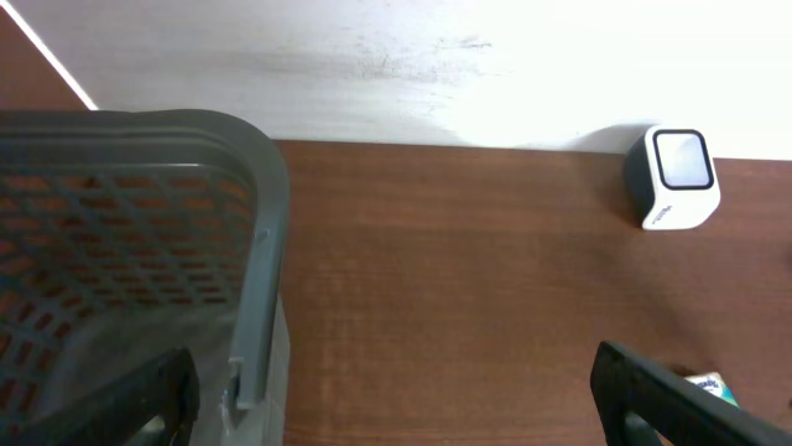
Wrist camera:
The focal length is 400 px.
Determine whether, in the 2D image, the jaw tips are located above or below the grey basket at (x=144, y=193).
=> In the 2D image, the jaw tips are below the grey basket at (x=144, y=193).
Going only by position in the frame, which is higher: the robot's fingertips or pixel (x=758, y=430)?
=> In the frame, the robot's fingertips appear higher than pixel (x=758, y=430).
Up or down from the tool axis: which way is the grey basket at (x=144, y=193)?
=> Shift down.
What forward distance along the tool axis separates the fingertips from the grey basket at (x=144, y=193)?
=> 19 centimeters from the fingertips.
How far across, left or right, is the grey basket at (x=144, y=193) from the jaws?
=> It's 18 centimeters left.
